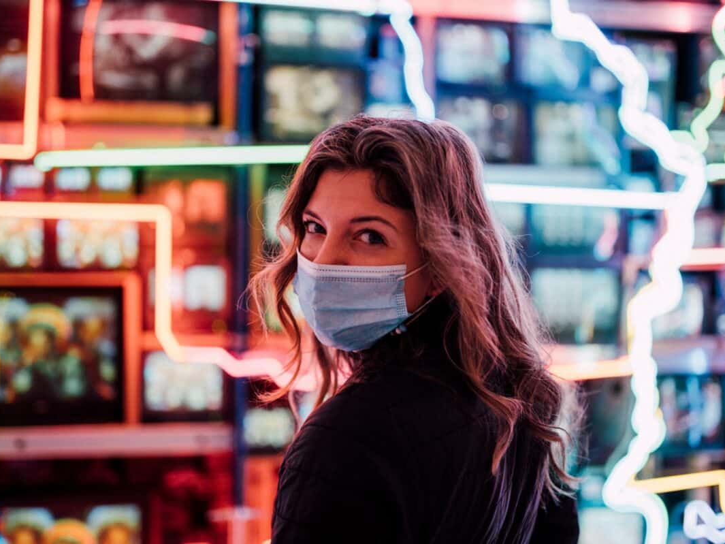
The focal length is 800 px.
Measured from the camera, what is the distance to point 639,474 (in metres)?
3.12

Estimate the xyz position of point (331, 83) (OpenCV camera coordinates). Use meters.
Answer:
(-0.11, -0.67, 2.85)

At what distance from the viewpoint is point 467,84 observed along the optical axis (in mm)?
2963

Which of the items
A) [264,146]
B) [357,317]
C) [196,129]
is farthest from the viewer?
[196,129]

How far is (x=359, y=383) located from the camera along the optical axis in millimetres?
1022

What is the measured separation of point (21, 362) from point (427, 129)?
2.06m

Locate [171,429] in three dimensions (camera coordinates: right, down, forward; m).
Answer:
(-0.67, 0.55, 2.79)

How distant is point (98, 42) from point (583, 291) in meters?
1.97

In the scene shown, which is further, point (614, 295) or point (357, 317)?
point (614, 295)

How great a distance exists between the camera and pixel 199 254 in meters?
2.87

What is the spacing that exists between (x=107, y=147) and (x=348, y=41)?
917 millimetres

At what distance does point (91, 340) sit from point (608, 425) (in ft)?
6.38

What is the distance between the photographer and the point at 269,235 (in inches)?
110

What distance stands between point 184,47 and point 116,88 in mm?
269

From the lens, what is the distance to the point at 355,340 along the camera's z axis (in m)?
1.24

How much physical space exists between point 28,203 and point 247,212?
77cm

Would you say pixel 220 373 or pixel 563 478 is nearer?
pixel 563 478

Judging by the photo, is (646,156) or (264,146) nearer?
(264,146)

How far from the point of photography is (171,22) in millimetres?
2729

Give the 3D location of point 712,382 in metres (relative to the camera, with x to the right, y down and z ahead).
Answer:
(1.41, 0.44, 3.21)

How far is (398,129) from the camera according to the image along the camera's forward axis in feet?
3.64

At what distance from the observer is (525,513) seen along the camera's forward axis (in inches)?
48.6

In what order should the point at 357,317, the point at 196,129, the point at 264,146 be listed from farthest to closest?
the point at 196,129 > the point at 264,146 > the point at 357,317
